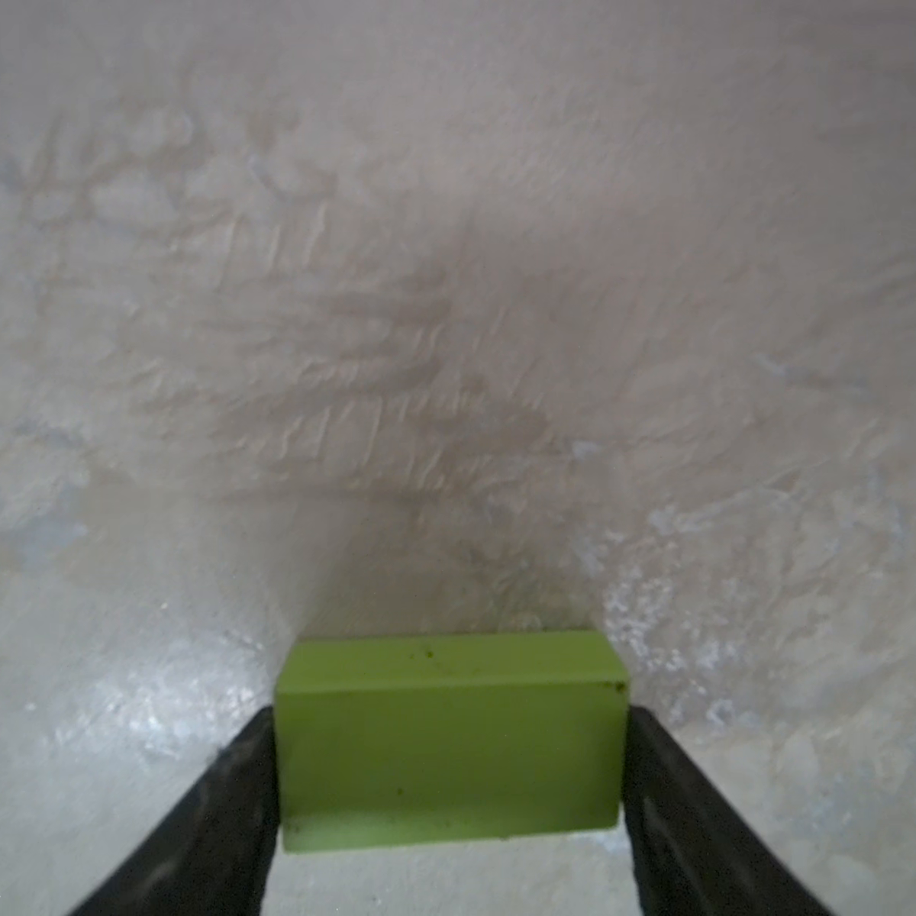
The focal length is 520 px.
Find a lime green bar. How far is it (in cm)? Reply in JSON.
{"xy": [439, 739], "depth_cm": 8.5}
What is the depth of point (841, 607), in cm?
10.6
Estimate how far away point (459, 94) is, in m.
0.086
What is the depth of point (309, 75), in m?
0.084
